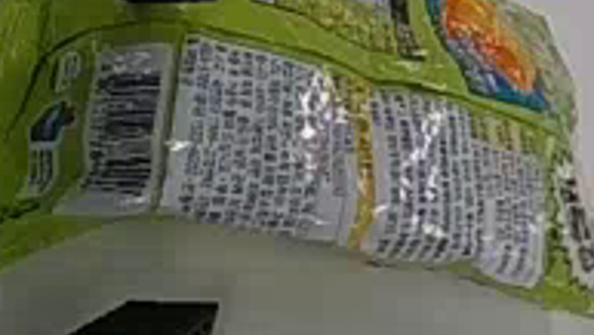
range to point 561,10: 379 millimetres
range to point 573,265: 229 millimetres
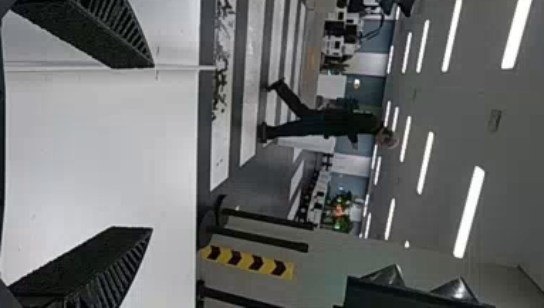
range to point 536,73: 2906 millimetres
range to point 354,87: 13333 millimetres
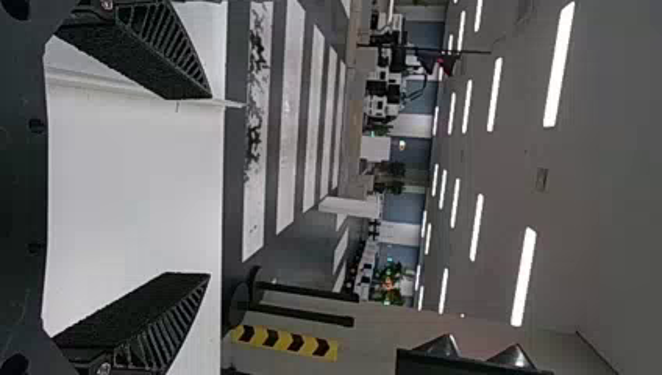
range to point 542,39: 4131 millimetres
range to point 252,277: 2775 millimetres
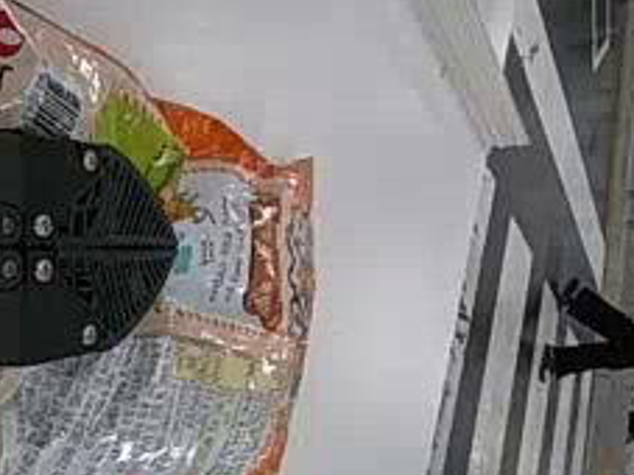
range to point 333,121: 389 millimetres
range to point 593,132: 5432 millimetres
